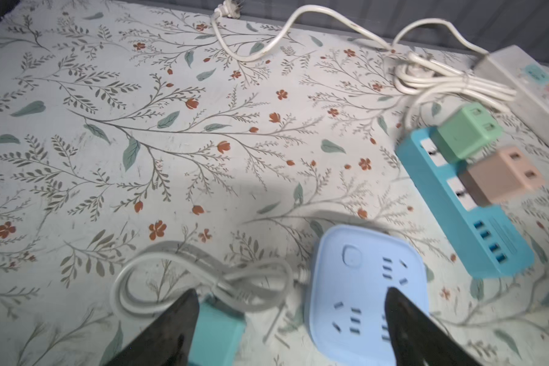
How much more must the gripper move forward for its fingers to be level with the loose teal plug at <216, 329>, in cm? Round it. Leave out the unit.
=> 3
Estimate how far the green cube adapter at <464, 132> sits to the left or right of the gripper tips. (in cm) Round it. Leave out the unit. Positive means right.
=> +18
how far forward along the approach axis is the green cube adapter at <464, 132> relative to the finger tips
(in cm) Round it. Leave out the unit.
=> 14
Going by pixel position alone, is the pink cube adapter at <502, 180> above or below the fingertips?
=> above
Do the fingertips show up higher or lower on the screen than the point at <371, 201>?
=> lower
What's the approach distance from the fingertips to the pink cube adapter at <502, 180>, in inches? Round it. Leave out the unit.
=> 4
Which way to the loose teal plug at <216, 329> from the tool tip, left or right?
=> left
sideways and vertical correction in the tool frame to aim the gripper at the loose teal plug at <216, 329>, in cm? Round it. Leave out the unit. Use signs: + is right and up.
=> -5, -7
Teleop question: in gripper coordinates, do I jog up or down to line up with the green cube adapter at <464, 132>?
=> up
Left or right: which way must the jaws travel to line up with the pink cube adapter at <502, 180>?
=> right
